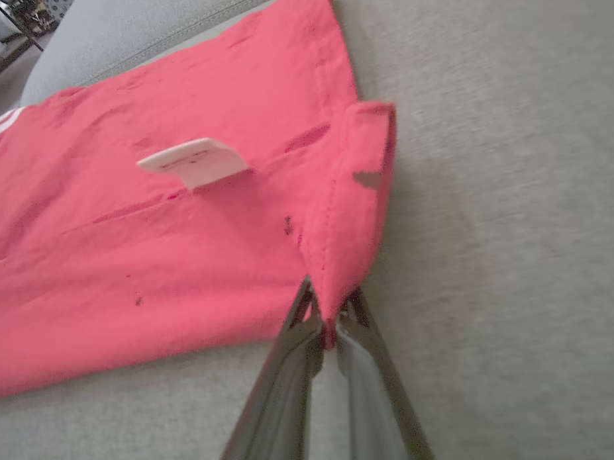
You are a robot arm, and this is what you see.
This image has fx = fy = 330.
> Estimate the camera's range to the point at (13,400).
14.1 cm
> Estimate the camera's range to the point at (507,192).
11.0 cm
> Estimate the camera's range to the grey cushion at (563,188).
10.4 cm
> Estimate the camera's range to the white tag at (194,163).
13.4 cm
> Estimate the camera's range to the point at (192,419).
10.9 cm
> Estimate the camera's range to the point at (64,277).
15.2 cm
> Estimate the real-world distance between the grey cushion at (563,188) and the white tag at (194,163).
13.4 cm
